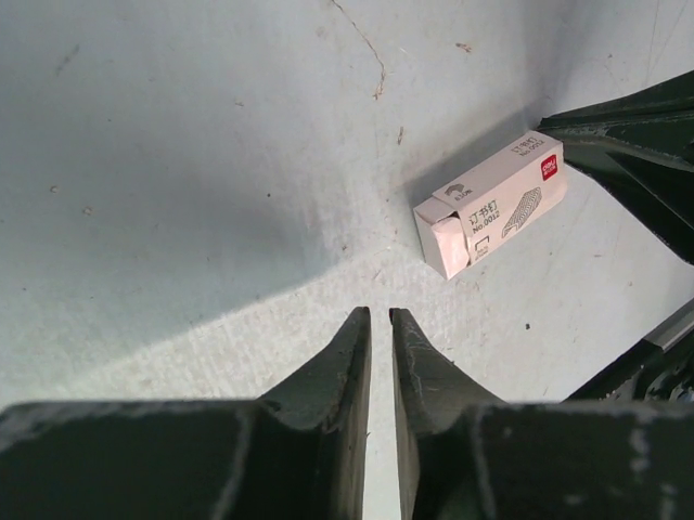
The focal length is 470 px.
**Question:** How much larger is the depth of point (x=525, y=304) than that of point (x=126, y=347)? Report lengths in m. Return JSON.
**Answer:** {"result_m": 0.103}

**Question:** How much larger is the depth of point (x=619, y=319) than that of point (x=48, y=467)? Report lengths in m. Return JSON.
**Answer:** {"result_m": 0.278}

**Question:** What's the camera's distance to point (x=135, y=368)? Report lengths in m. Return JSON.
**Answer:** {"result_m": 0.140}

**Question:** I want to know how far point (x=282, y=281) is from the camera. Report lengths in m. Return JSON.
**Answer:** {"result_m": 0.155}

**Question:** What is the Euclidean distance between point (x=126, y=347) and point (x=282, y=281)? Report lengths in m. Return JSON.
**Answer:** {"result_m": 0.048}

